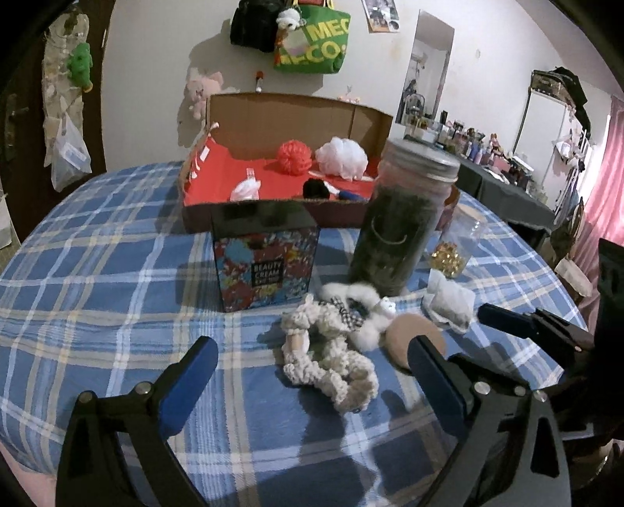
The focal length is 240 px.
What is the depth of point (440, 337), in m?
0.17
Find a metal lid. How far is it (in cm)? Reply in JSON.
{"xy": [410, 155], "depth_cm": 12.7}
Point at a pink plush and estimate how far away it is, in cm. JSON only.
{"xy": [200, 87], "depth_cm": 79.6}
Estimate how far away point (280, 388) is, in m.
0.13
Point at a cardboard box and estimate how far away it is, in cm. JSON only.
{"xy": [263, 241], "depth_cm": 14.0}
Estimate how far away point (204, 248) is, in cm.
20.9
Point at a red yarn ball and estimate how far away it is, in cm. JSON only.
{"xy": [293, 153], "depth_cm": 35.6}
